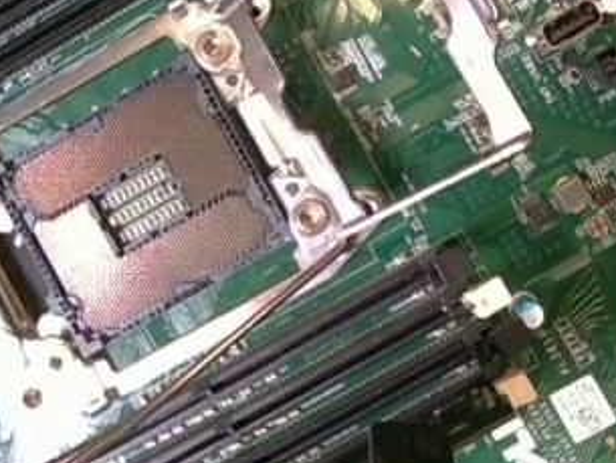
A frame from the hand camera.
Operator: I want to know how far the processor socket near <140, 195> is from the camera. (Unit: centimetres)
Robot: 19.6 cm
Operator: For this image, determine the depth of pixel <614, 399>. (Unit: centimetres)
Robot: 19.0 cm
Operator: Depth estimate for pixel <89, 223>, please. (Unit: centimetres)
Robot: 19.8 cm
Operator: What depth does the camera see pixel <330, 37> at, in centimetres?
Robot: 19.0 cm
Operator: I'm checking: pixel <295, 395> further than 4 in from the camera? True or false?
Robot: True
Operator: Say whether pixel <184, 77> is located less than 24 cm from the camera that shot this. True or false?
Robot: True
